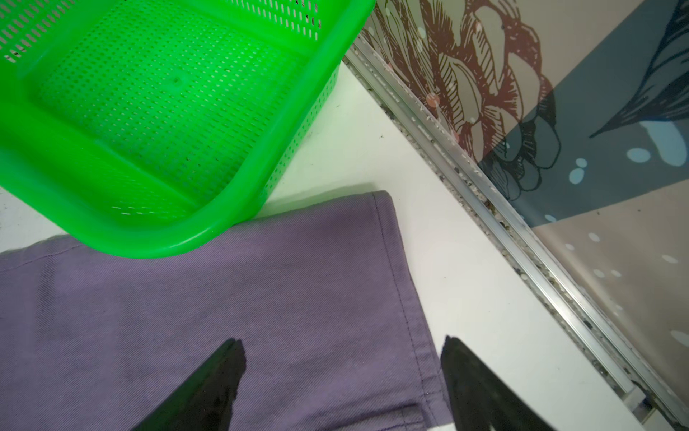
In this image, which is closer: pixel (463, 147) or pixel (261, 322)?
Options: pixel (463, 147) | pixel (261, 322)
pixel (261, 322)

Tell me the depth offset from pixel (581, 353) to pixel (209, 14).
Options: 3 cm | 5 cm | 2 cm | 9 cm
9 cm

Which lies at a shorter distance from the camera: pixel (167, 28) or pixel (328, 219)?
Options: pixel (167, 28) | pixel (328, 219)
pixel (328, 219)

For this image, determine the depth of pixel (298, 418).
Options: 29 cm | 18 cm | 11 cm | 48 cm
18 cm

